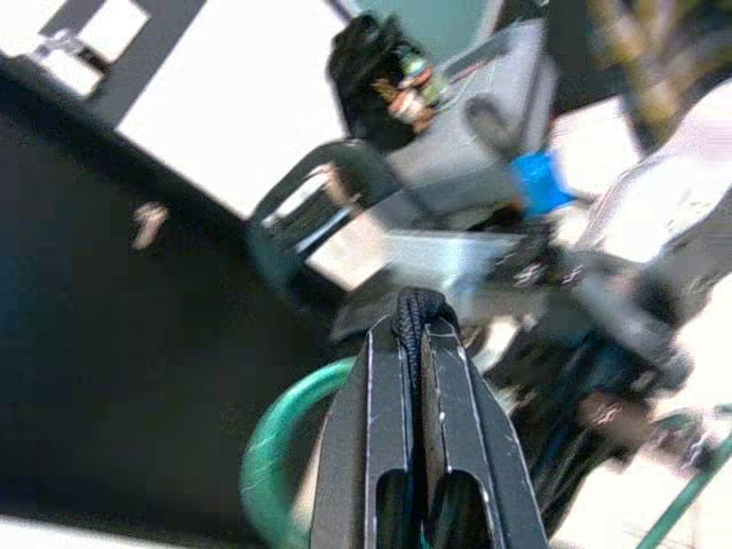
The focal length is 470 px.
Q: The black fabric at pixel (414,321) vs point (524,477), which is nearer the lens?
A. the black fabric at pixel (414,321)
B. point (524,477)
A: B. point (524,477)
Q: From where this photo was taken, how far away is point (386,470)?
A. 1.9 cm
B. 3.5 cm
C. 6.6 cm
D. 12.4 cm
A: C. 6.6 cm
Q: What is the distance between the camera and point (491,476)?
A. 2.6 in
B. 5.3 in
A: A. 2.6 in
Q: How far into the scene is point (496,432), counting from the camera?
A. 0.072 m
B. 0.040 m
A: A. 0.072 m
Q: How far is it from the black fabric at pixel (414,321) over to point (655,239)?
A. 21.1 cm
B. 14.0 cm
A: B. 14.0 cm
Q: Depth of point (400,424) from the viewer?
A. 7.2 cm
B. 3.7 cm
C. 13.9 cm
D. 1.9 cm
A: A. 7.2 cm
